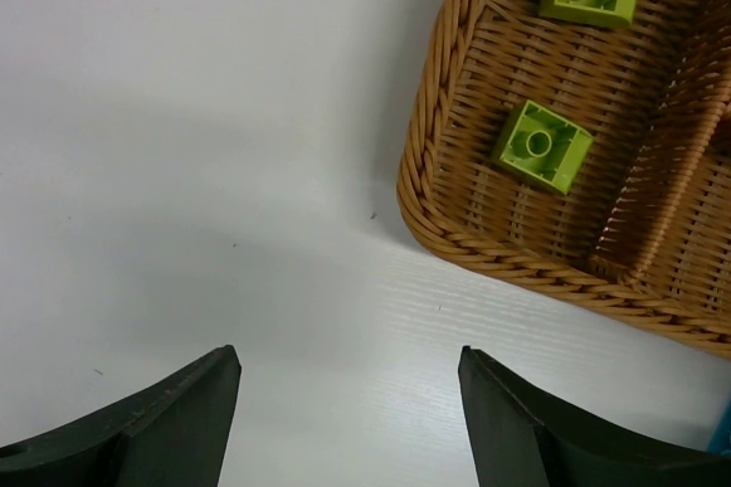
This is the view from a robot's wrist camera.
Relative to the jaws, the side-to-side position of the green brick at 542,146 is 10 cm right.
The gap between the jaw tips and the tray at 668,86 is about 24 cm.
